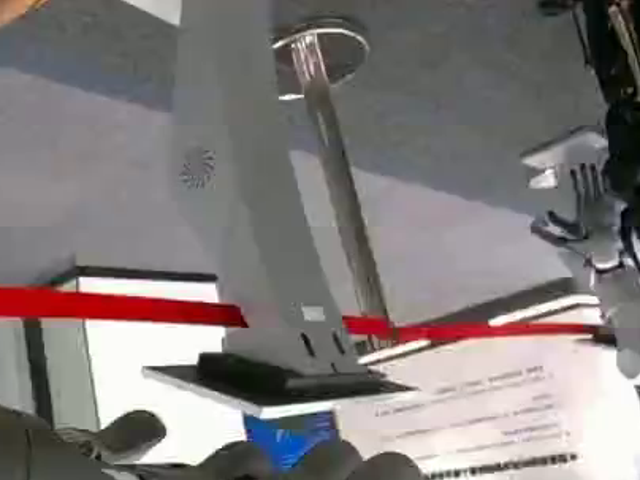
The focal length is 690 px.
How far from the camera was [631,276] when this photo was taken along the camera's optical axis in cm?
167.7

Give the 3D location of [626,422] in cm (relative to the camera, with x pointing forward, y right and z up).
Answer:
(714.1, 305.0, -184.3)

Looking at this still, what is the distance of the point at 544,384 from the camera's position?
763.9 cm

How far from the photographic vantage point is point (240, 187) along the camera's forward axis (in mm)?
1335

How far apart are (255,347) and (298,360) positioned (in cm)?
9.3

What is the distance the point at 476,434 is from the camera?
794.2 centimetres

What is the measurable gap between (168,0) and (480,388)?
7.14m

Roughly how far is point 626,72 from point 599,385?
240.77 inches

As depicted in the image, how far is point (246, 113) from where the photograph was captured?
142.1cm

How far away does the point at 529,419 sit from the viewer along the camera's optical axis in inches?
300.94

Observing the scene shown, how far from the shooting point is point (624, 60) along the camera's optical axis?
1.95m

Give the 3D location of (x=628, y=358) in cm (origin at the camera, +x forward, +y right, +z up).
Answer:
(160.6, 68.4, -27.0)

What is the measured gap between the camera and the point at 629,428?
7105 mm

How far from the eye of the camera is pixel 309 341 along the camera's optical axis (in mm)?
1279

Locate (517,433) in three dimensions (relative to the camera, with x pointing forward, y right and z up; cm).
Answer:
(768.0, 213.8, -213.2)
